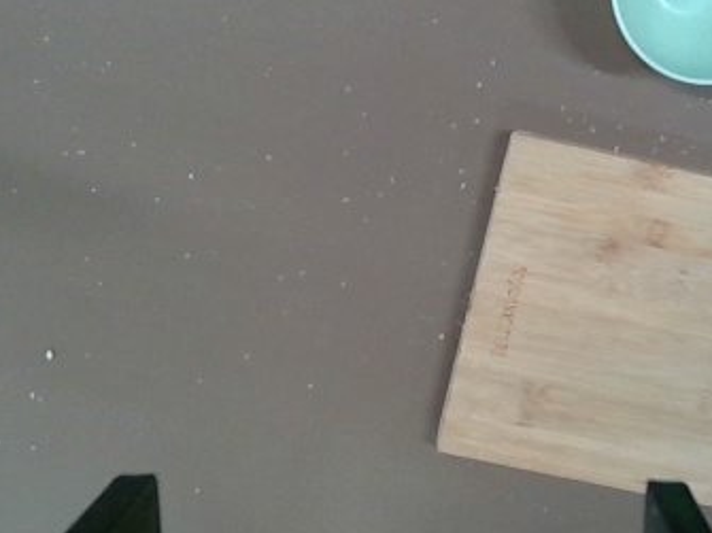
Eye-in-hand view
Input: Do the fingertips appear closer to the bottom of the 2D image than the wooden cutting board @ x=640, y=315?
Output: Yes.
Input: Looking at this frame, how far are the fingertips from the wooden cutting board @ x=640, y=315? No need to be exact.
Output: 17 inches.
